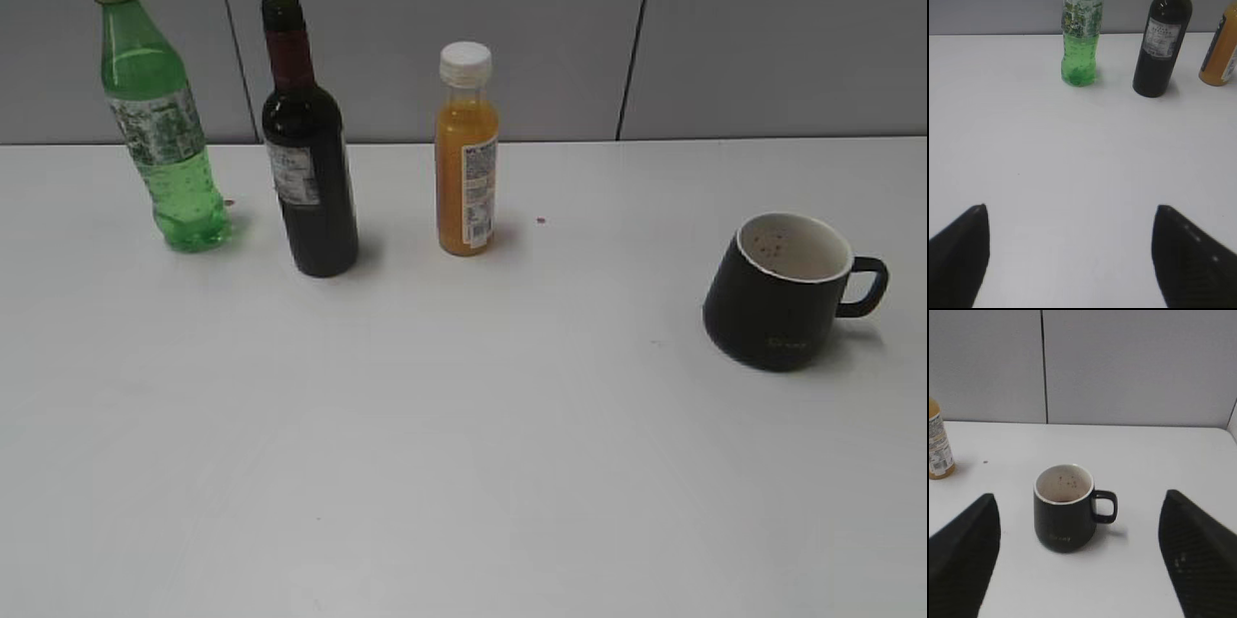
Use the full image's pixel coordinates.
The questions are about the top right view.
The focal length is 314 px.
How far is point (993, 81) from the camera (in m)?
0.53
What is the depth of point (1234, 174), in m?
0.40
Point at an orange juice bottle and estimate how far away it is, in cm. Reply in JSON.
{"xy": [1227, 45], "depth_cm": 49.2}
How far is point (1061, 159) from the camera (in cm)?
40.9
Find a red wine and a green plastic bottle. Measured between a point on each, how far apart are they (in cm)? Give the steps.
Red wine: pixel (1162, 48), depth ≈ 44.6 cm
Green plastic bottle: pixel (1081, 45), depth ≈ 48.0 cm
Offset across the image ≈ 11.4 cm
Depth offset = 48.0 - 44.6 = 3.4 cm
Distance = √(offset across the image² + depth offset²) = √(11.4² + 3.4²) = 11.9 cm
